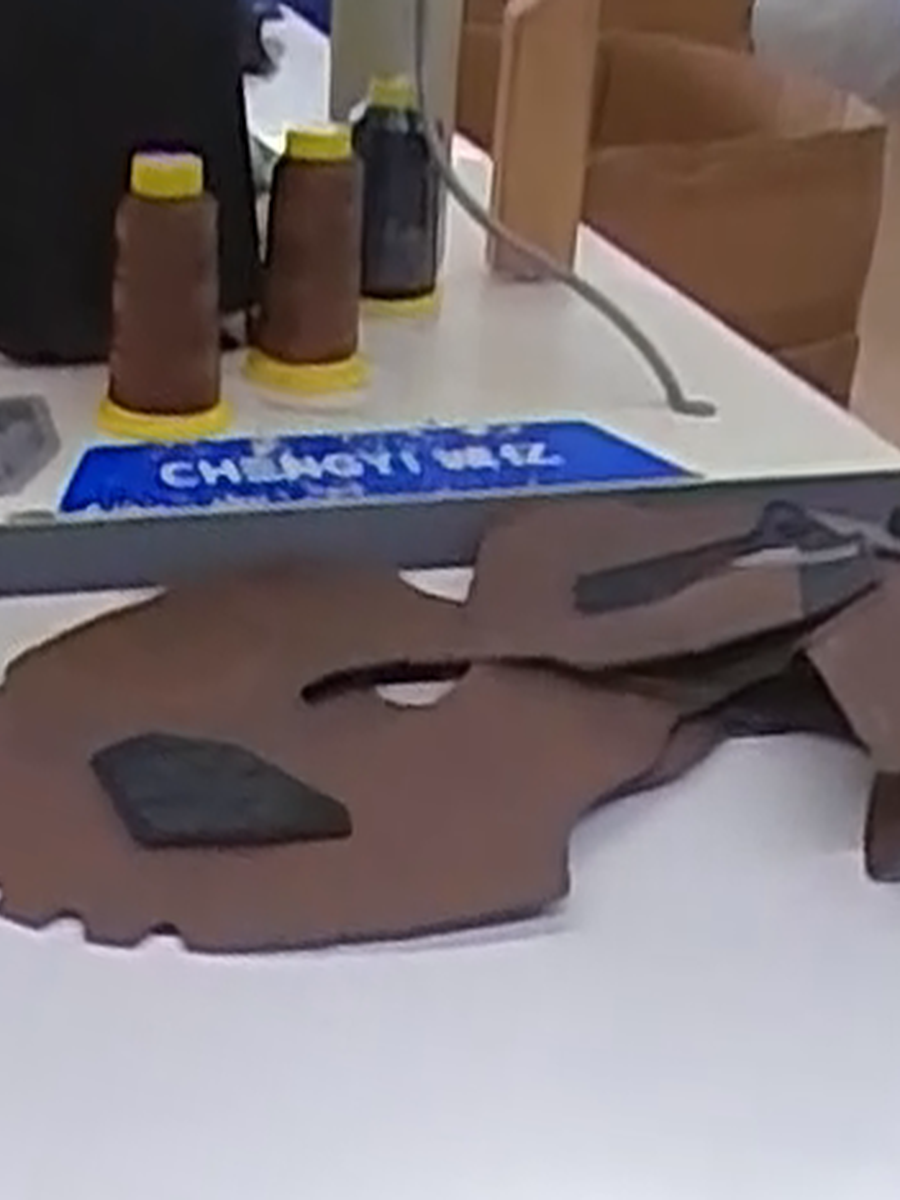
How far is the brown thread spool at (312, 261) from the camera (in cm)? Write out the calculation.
Endpoints: (305, 125), (305, 399)
Actual size ~ 12.8 cm
Size in pixels = 399 - 125 = 274 px
Focal length ~ 1880 px
Distance from the camera = focal length * actual size / size in pixels = 1880 * 12.8 / 274 = 87.8 cm
